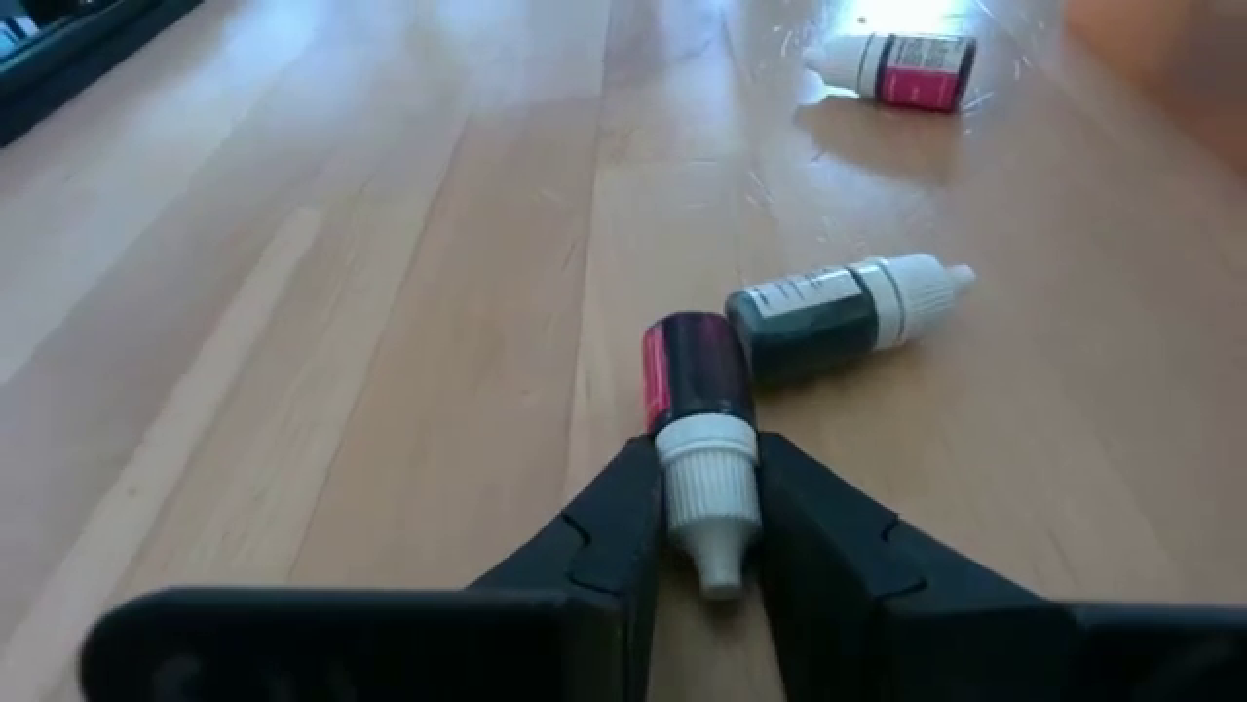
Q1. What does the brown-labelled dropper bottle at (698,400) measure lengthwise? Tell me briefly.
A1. Lengthwise, the brown-labelled dropper bottle at (698,400) comes in at around 5 centimeters.

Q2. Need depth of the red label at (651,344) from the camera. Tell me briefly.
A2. From the lens, the red label at (651,344) is about 11 centimeters away.

